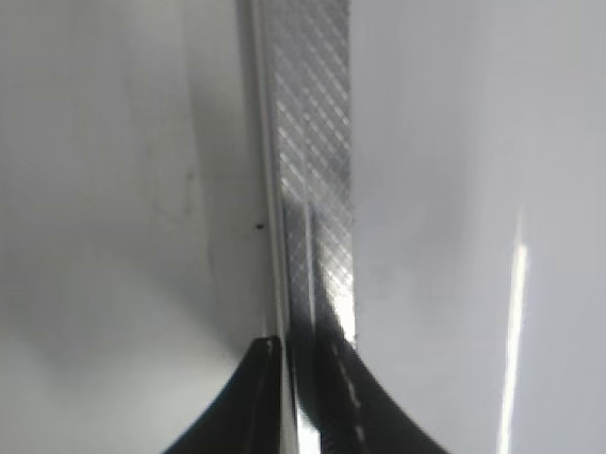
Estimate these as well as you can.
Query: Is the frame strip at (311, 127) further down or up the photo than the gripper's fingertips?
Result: up
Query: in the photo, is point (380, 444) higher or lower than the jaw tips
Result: lower
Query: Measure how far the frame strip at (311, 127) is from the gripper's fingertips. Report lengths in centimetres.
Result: 6.0cm
